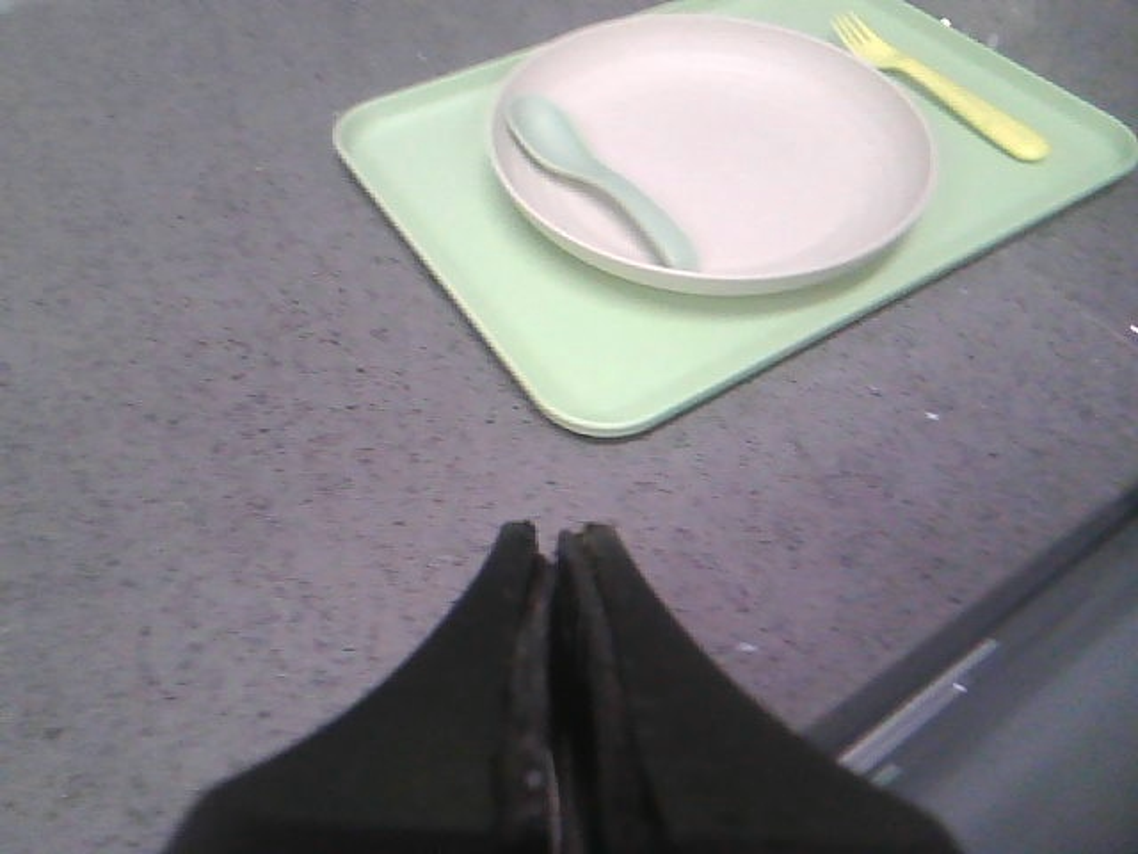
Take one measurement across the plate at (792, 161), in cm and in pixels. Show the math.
True size: about 22.0 cm
Edge pixels: (491, 154), (934, 154)
Size in pixels = 934 - 491 = 443 px
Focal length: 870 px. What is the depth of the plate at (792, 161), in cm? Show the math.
Distance from the camera = focal length * true size / size in pixels = 870 * 22.0 / 443 = 43.2 cm
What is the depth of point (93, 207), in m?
0.454
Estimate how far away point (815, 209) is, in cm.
44.7
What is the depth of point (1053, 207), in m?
0.442
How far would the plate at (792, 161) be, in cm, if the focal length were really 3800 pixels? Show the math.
Distance from the camera = focal length * true size / size in pixels = 3800 * 22.0 / 443 = 188.7 cm
